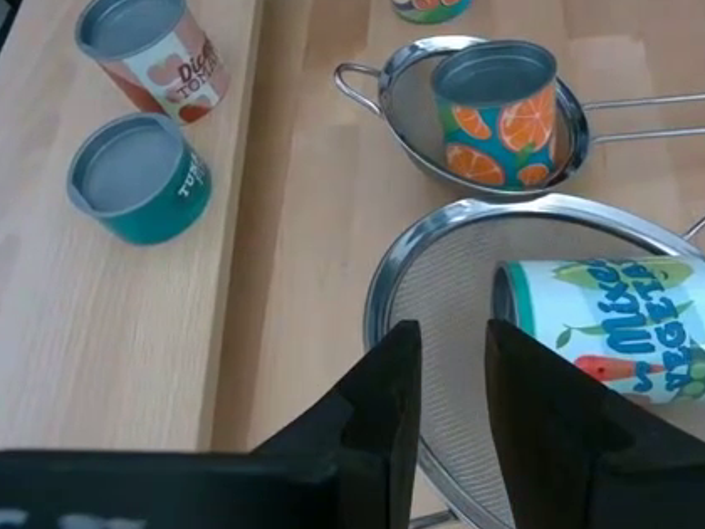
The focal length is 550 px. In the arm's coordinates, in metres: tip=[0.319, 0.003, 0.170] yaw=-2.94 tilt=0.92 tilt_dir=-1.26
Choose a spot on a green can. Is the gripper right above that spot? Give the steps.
Green can: pixel (621, 324)
Spot straight below the gripper: (479, 481)
Gap right in the image ≈ 0.062 m
Gap up in the image ≈ 0.044 m
Image right, in the arm's axes = (cos(yaw), sin(yaw)) = (cos(-2.94), sin(-2.94)) = (-0.980, -0.200)
Image up, in the arm's axes = (-sin(yaw), cos(yaw)) = (0.200, -0.980)
Move = gap right · image right + gap up · image up = 0.062 · (-0.980, -0.200) + 0.044 · (0.200, -0.980) = (-0.052, -0.056) m
Goal = tip + move = (0.319, 0.003) + (-0.052, -0.056) = (0.267, -0.053) m
Length of the move = √((-0.052)² + (-0.056)²) = 0.076 m
Lined up (within 0.02 m)? 0.076 ≥ 0.02, so no
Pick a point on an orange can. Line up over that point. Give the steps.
Orange can: pixel (496, 115)
Spot straight below the gripper: (479, 481)
Gap right in the image ≈ 0.023 m
Gap up in the image ≈ 0.152 m
Image right, in the arm's axes = (cos(yaw), sin(yaw)) = (cos(-2.94), sin(-2.94)) = (-0.980, -0.200)
Image up, in the arm's axes = (-sin(yaw), cos(yaw)) = (0.200, -0.980)
Move = gap right · image right + gap up · image up = 0.023 · (-0.980, -0.200) + 0.152 · (0.200, -0.980) = (0.008, -0.154) m
Goal = tip + move = (0.319, 0.003) + (0.008, -0.154) = (0.327, -0.151) m
Length of the move = √(0.008² + (-0.154)²) = 0.154 m
Lined up before the move (within 0.02 m)? 0.154 ≥ 0.02, so no
